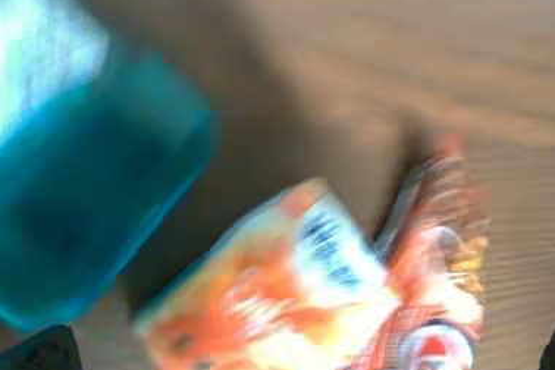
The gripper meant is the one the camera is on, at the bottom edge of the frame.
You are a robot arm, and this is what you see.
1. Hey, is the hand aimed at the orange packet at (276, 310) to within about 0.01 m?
No
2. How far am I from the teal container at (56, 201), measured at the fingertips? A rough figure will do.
Estimated at 0.07 m.
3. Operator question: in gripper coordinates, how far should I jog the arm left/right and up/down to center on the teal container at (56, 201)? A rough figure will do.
Shift 0.06 m left and 0.02 m up.
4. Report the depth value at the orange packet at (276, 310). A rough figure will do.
Maybe 0.14 m.
